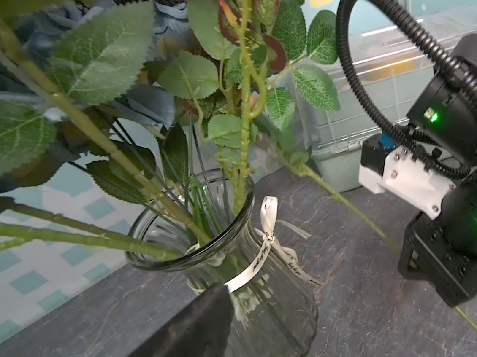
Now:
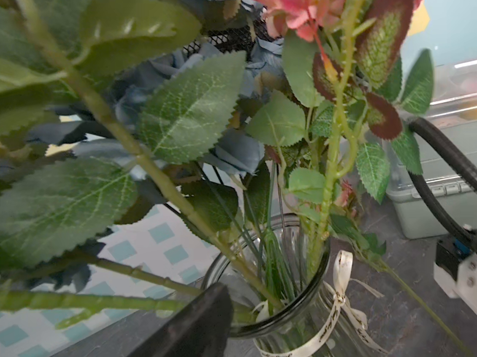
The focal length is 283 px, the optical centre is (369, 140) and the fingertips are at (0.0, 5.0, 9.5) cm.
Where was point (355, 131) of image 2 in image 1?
[261, 73]
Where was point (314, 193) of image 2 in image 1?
[233, 138]
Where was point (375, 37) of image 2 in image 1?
out of view
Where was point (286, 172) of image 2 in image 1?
[204, 122]
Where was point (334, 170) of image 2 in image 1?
[248, 110]
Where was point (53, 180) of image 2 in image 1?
out of view
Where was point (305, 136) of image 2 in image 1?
[220, 86]
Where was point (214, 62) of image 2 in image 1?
[121, 11]
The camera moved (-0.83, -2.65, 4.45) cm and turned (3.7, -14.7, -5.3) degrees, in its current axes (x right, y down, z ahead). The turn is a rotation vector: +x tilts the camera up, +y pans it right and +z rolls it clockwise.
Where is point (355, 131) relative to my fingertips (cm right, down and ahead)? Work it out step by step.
In image 1: (261, 73)
Lens distortion: small, but non-square pixels can throw off triangulation
Depth ≈ 14.6 cm
Right of the camera = (x - centre x) × depth / focal length = (355 - 369) × 14.6 / 283 = -0.7 cm
Down from the camera = (y - centre y) × depth / focal length = (131 - 140) × 14.6 / 283 = -0.5 cm
Offset = (right, down, depth) - fingertips = (-0.7, -0.5, 14.6) - (0.0, 5.0, 9.5) = (-0.7, -5.5, 5.1) cm
Is that point where the fingertips would close? no
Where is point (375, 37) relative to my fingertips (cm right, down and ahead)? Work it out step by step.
In image 1: out of view, so can't triangulate
Depth ≈ 11.0 cm
Right of the camera ≈ 0.2 cm
Down from the camera ≈ -3.8 cm
Offset = (right, down, depth) - fingertips = (0.2, -3.8, 11.0) - (0.0, 5.0, 9.5) = (0.2, -8.8, 1.5) cm
Is that point where the fingertips would close? no
